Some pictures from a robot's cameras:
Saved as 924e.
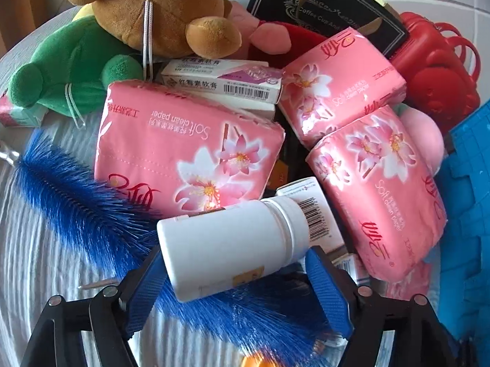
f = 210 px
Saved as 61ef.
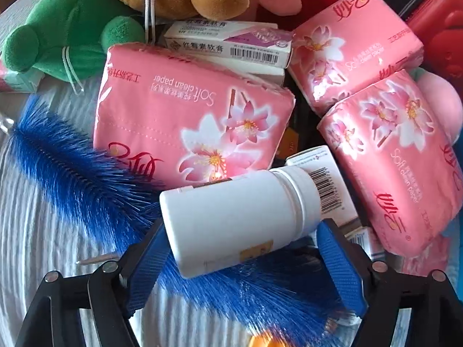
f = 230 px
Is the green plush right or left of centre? left
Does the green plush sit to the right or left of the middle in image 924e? left
